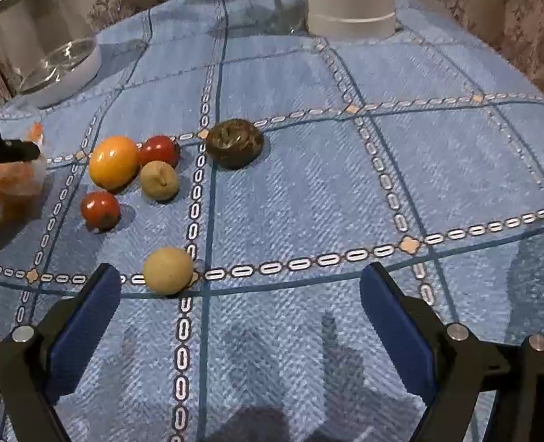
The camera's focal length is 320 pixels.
1. What is the depth value of the spot at pixel column 83, row 111?
A. 314 millimeters
B. 88 millimeters
C. 134 millimeters
D. 205 millimeters
A. 314 millimeters
2. Is the spot at pixel column 354, row 387 more than 200 millimeters from where the picture was taken?
A. Yes
B. No
B. No
3. From the camera, how far is the spot at pixel column 484, row 209?
A. 87 millimeters
B. 346 millimeters
C. 689 millimeters
D. 174 millimeters
D. 174 millimeters
